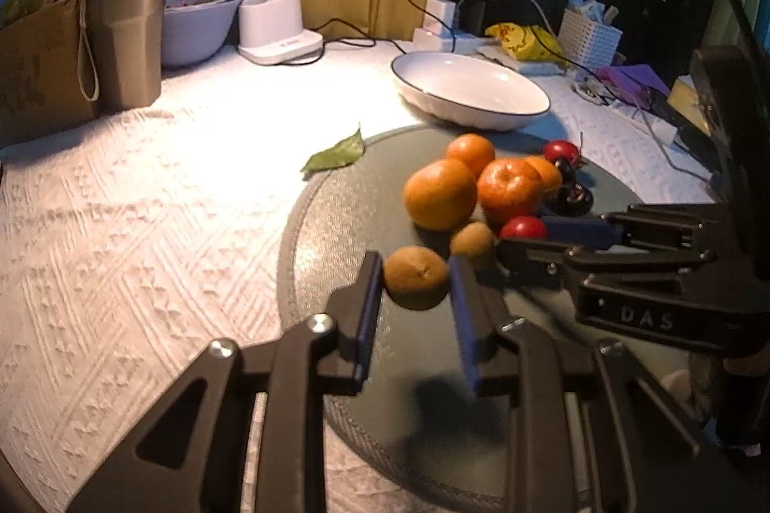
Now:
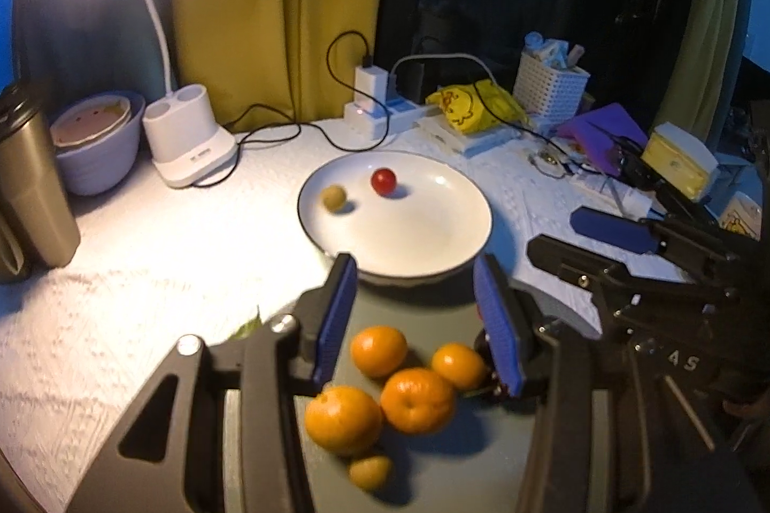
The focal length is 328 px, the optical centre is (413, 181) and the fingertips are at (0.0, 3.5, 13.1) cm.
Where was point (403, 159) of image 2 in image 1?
[473, 61]
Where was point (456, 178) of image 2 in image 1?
[518, 77]
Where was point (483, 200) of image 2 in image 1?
[541, 92]
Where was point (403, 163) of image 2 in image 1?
[472, 63]
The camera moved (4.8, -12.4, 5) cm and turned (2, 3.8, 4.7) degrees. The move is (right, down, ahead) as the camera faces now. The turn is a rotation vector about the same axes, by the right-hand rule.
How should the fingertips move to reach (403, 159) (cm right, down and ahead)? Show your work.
In image 1: (473, 61)
Lens distortion: too large to triangulate
Depth ≈ 36.5 cm
Right of the camera = (x - centre x) · depth / focal length = (403 - 413) · 36.5 / 328 = -1.1 cm
Down from the camera = (y - centre y) · depth / focal length = (159 - 181) · 36.5 / 328 = -2.4 cm
From the fingertips = (right, down, depth) - fingertips = (-1.1, -2.4, 36.5) - (0.0, 3.5, 13.1) = (-1.1, -5.9, 23.4) cm
Would the fingertips close on that exact spot? no
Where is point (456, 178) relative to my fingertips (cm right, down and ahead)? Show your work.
In image 1: (518, 77)
Lens distortion: too large to triangulate
Depth ≈ 34.8 cm
Right of the camera ≈ 4.7 cm
Down from the camera ≈ -0.4 cm
From the fingertips = (right, down, depth) - fingertips = (4.7, -0.4, 34.8) - (0.0, 3.5, 13.1) = (4.7, -3.9, 21.7) cm
Would the fingertips close on that exact spot? no
